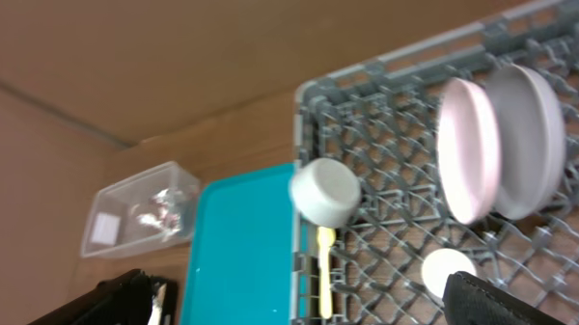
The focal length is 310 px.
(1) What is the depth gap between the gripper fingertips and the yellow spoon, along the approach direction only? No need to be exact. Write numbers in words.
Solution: Thirty-six centimetres.
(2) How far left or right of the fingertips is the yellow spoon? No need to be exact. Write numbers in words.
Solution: Five centimetres right.
